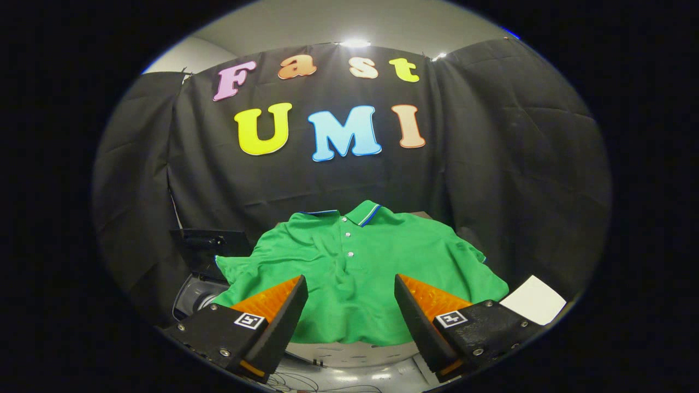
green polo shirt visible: true
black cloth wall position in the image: (491, 164)
